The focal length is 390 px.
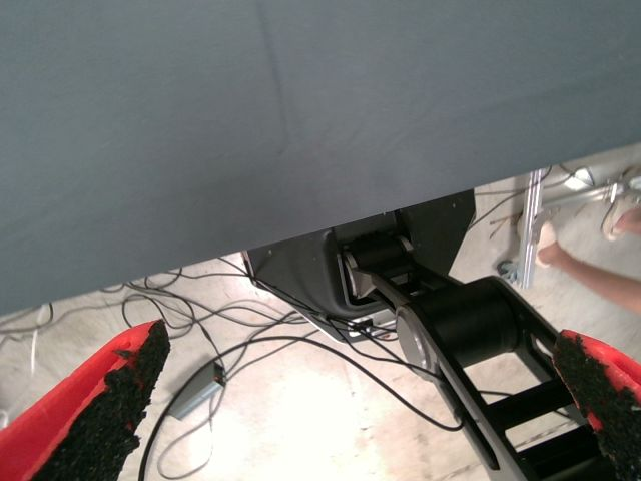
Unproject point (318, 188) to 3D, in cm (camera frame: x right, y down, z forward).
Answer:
(-0.6, -4.2, 29.3)

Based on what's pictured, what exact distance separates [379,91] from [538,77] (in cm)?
13.2

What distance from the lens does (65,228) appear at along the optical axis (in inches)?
10.15

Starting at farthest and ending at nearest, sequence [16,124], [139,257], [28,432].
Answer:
1. [139,257]
2. [16,124]
3. [28,432]

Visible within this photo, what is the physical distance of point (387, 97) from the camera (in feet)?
0.902

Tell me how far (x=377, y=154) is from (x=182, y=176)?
140mm

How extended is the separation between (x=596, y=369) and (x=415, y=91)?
0.240 m

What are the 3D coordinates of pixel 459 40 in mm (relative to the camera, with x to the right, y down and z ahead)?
(92, -143, 270)

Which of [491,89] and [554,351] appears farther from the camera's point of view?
[491,89]

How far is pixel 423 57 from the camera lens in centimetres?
26.9

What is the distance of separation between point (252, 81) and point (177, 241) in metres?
0.123

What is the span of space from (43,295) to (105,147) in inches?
4.66

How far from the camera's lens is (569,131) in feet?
1.082

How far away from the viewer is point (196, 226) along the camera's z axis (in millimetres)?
281

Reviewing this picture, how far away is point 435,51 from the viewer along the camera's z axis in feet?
0.883

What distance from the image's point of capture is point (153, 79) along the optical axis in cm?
23.3

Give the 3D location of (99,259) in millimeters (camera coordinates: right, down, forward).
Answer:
(-160, 9, 273)

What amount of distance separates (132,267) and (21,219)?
0.072 m

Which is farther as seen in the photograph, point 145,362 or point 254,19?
point 254,19

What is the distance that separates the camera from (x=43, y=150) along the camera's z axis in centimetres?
23.5

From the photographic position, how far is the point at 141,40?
22.3 cm

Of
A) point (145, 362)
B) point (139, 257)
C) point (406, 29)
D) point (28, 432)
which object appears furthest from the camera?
point (139, 257)

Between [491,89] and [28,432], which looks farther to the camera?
[491,89]
